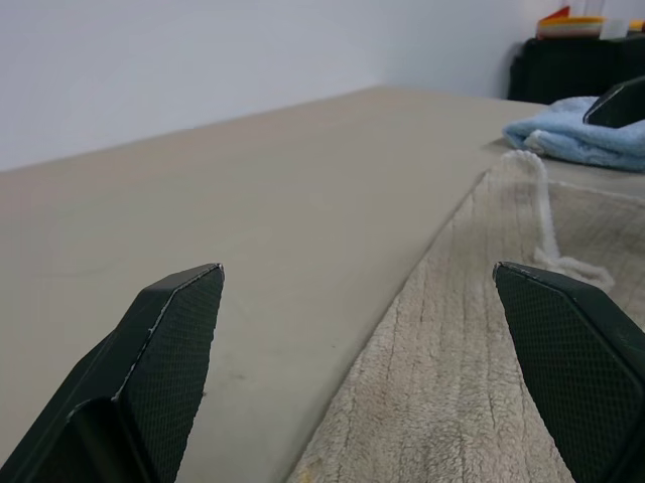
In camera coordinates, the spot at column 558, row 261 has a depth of 25.9 cm.
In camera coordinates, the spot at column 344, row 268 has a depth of 27.9 cm.
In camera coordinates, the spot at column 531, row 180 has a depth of 38.6 cm.
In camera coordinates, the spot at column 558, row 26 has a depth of 109.2 cm.
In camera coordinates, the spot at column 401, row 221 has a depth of 33.4 cm.
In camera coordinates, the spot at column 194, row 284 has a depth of 8.5 cm.
